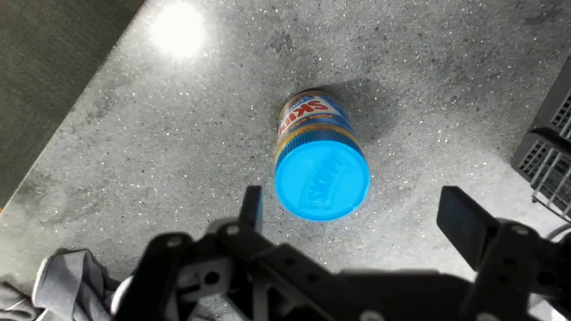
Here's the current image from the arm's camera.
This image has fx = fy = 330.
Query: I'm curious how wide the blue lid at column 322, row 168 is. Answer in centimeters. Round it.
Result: ~7cm.
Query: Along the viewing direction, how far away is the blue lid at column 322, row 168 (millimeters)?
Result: ~237mm.
